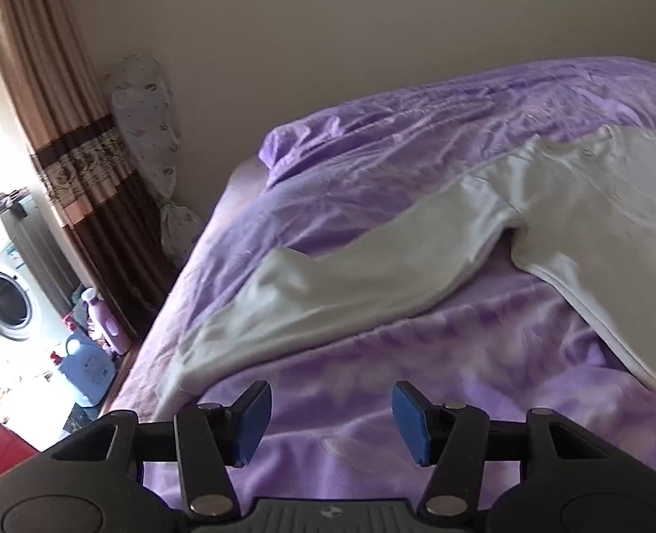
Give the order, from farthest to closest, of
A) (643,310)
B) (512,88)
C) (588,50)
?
(588,50) → (512,88) → (643,310)

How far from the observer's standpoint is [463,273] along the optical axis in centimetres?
34.6

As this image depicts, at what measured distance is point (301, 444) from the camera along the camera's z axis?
0.197 metres

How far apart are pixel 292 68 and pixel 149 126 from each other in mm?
758

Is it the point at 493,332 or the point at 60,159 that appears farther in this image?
the point at 60,159

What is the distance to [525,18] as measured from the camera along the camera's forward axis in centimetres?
165.9

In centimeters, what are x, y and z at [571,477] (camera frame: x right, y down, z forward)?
(4.7, 3.9, 5.8)

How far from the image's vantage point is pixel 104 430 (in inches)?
3.15

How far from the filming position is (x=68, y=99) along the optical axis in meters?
1.291

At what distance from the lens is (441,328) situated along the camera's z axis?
0.286 meters

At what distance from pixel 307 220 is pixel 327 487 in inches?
14.80

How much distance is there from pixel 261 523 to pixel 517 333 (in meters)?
0.258

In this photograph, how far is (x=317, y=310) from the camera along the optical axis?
32.4 centimetres

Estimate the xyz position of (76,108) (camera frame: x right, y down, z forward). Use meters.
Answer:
(-1.055, -0.685, 1.355)

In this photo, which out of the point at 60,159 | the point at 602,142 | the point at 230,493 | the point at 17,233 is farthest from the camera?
the point at 17,233

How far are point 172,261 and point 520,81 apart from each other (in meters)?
1.675

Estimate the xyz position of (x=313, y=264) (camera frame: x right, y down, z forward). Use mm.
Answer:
(-14, -2, 390)

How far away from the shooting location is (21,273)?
59.70 inches

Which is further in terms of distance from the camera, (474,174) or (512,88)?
(512,88)

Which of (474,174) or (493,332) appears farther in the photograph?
(474,174)

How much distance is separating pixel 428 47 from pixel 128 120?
1516 millimetres

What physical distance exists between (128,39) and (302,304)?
2.077 metres

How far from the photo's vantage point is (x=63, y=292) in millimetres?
1687
